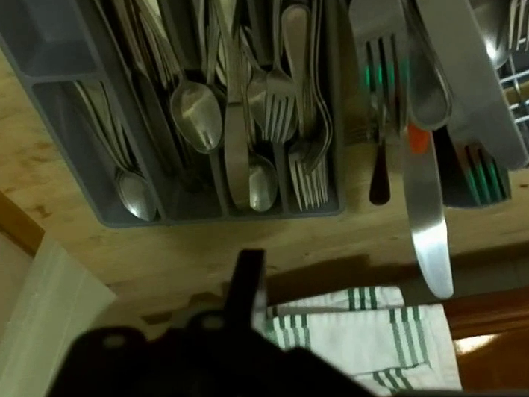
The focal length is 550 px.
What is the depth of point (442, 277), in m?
0.332
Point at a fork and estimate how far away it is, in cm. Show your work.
Position in the image: (377, 15)
Edge pixels: (354, 36), (406, 26)
Apparent size = sqrt((406 - 354)^2 + (36 - 26)^2) = 53 px
True size ≈ 2.5 cm
Distance from the camera = focal length * true size / apparent size = 550 * 2.5 / 53 = 25.9 cm
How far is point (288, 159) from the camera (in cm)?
53.0
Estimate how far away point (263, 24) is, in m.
0.421
